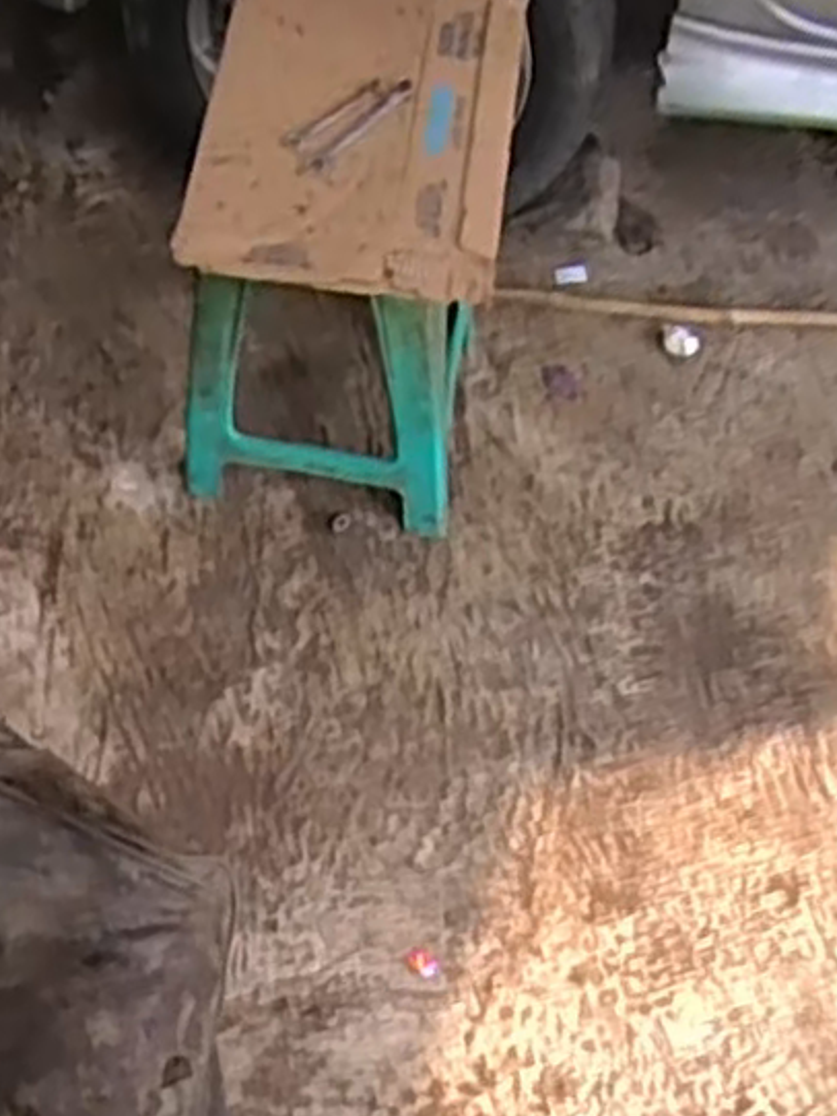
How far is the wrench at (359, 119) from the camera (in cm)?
124.0
